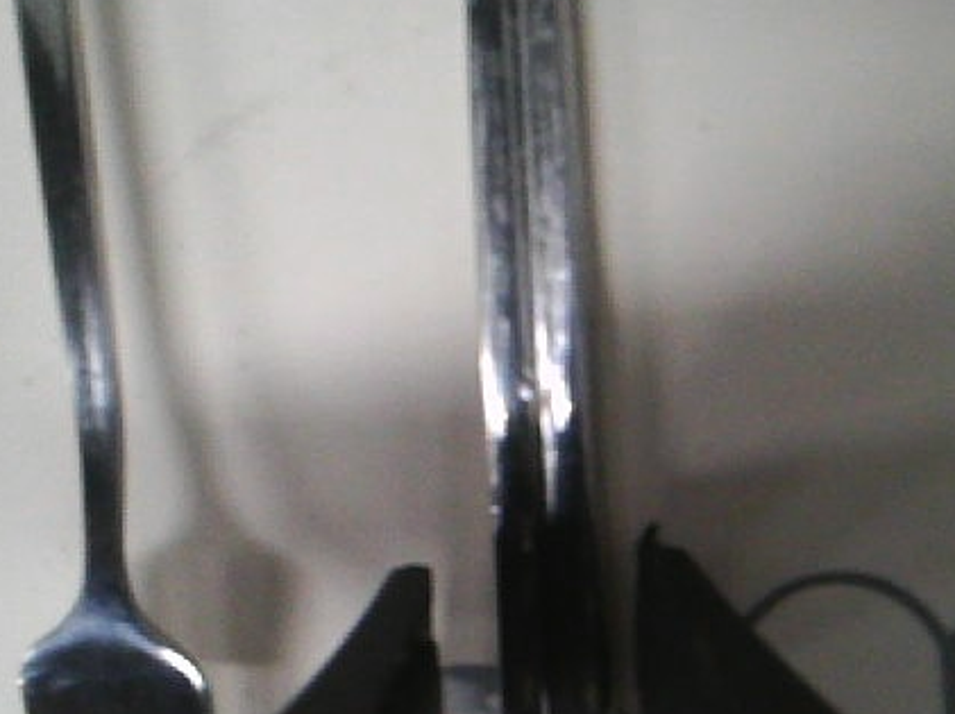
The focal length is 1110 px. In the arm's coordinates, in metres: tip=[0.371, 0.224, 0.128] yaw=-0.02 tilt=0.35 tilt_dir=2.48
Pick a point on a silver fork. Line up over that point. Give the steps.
Silver fork: at (116, 703)
Spot straight below the gripper: (565, 618)
Gap right in the picture ≈ -0.050 m
Gap up in the picture ≈ -0.010 m
Picture right, in the arm's axes = (cos(yaw), sin(yaw)) = (cos(-0.02), sin(-0.02)) = (1.000, -0.020)
Picture up, in the arm's axes = (-sin(yaw), cos(yaw)) = (0.020, 1.000)
Move = gap right × picture right + gap up × picture up = -0.050 × (1.000, -0.020) + (-0.010) × (0.020, 1.000) = (-0.050, -0.009) m
New position = tip + move = (0.371, 0.224) + (-0.050, -0.009) = (0.321, 0.215) m
Length of the move = √((-0.050)² + (-0.009)²) = 0.051 m
Already lined up (within 0.02 m)? 0.051 ≥ 0.02, so no
